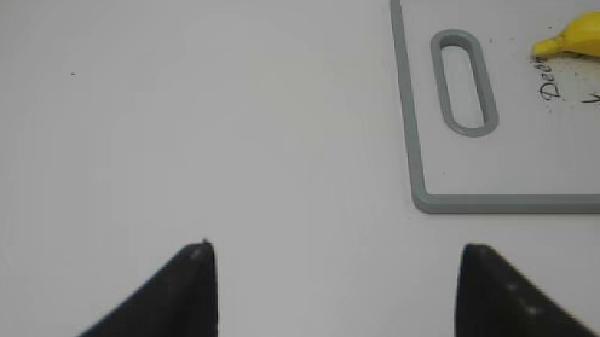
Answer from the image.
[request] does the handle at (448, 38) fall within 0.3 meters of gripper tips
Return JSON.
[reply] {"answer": false}
